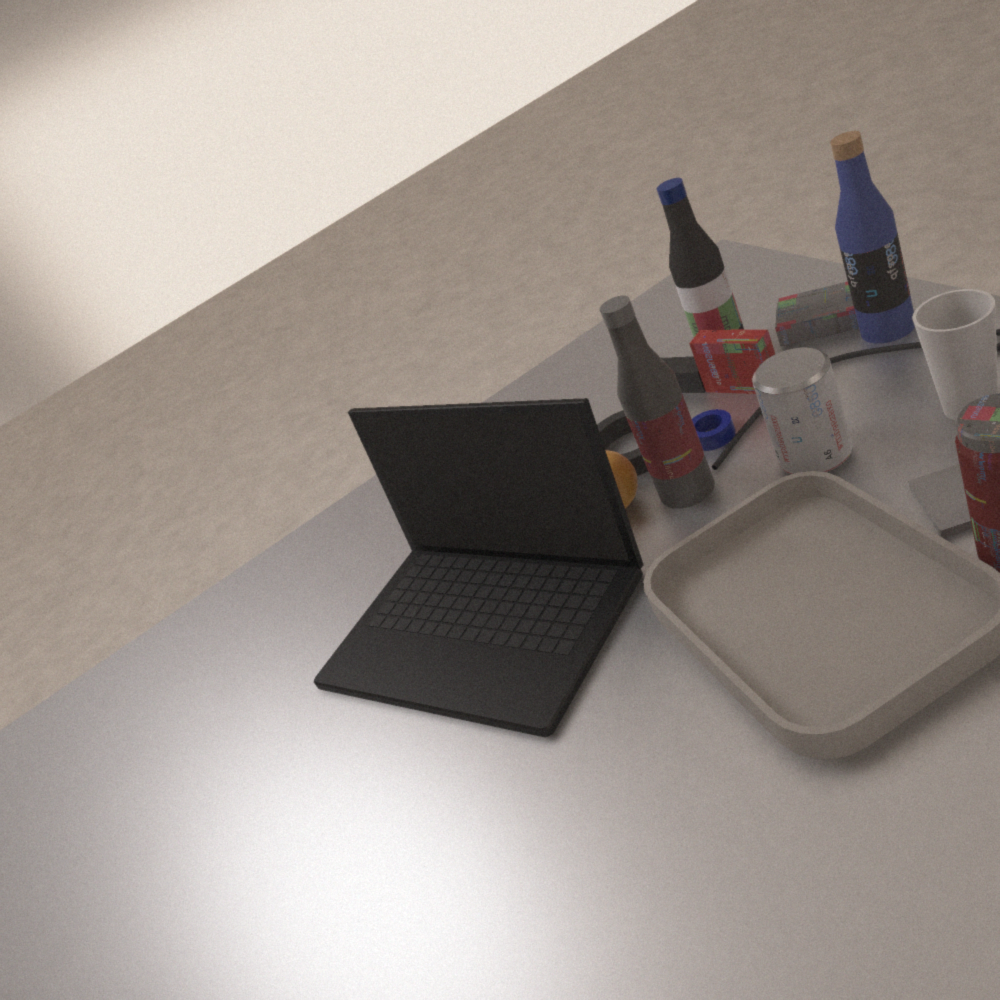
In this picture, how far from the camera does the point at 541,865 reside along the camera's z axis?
777mm

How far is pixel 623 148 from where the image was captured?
426.7 centimetres

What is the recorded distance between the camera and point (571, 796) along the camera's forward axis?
0.817m

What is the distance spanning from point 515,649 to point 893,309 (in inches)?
22.14

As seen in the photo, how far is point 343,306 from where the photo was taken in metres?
4.162

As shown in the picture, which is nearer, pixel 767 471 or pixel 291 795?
pixel 291 795

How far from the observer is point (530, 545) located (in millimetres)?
1051

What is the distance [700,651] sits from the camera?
845 mm

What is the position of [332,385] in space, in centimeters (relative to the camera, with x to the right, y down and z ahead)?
(-59.4, -40.6, 356.4)

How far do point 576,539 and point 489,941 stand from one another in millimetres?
398

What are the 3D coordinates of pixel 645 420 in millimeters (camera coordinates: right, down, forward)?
(143, -78, 986)

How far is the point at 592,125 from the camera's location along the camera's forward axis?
4702mm

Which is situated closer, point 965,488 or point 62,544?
point 965,488

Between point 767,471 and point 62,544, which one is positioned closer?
point 767,471

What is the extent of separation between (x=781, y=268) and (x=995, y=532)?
2.197 feet

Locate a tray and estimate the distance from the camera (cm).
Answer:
(827, 611), 85.4 cm

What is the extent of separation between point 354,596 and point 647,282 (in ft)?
7.385

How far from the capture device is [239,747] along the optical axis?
1039 millimetres

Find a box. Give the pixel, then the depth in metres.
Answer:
(730,358), 1.138 metres
